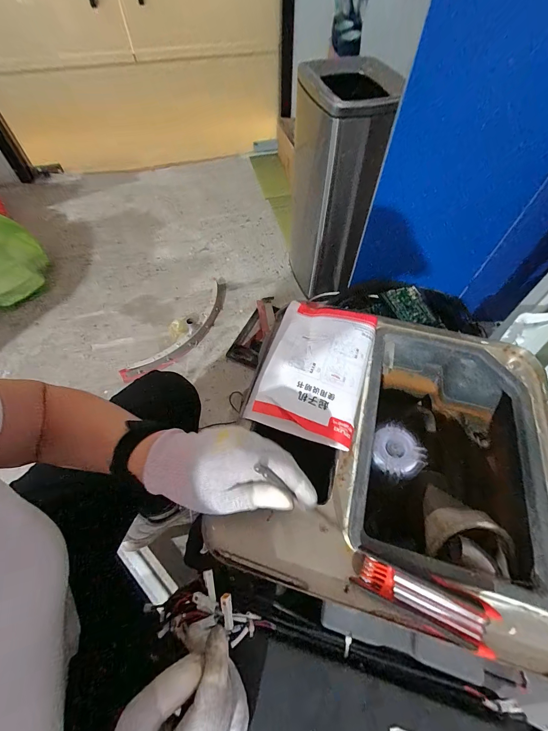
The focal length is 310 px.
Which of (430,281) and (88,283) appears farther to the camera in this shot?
(88,283)

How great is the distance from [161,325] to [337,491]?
1.062 meters

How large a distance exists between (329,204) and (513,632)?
1.031m

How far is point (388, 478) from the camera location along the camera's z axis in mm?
411

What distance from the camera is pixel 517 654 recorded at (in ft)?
0.904

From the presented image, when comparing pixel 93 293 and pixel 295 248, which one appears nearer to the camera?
pixel 93 293

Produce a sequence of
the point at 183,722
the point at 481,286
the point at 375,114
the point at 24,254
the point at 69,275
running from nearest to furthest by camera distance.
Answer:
the point at 183,722
the point at 375,114
the point at 481,286
the point at 24,254
the point at 69,275

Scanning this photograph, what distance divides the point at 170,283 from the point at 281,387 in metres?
1.127

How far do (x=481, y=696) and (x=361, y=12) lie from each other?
6.256 feet

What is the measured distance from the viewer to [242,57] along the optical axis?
1462 mm

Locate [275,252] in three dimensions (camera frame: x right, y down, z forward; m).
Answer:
(0.010, -0.540, 1.463)

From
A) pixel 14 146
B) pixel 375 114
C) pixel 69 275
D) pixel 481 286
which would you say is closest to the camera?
pixel 375 114

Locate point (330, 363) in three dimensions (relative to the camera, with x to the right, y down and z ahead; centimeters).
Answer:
(7.5, -0.2, 40.8)

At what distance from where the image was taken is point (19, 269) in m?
1.173

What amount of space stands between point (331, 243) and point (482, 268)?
1.666ft

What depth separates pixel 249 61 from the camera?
1509mm

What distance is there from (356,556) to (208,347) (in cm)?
95.3

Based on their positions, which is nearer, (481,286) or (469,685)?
(469,685)

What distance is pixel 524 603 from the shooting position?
29.2 cm

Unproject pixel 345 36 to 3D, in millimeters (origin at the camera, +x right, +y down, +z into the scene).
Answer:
(281, -1286, 1192)

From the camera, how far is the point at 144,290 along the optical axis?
1.334m

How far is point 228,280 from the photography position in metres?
1.391

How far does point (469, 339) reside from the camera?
455 mm
